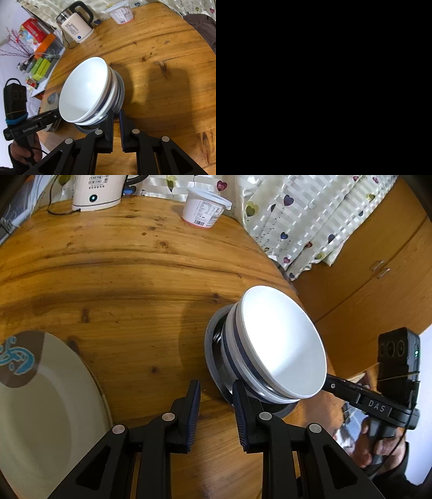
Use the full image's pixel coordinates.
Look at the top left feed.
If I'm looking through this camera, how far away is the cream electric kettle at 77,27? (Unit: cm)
44.9 centimetres
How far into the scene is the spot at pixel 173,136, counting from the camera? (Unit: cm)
9.9 centimetres
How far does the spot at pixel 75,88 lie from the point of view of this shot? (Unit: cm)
17.6 centimetres
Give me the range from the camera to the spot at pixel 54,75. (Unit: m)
0.524 metres
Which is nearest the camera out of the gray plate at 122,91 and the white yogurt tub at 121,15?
the gray plate
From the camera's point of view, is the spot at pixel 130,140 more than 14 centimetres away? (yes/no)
no
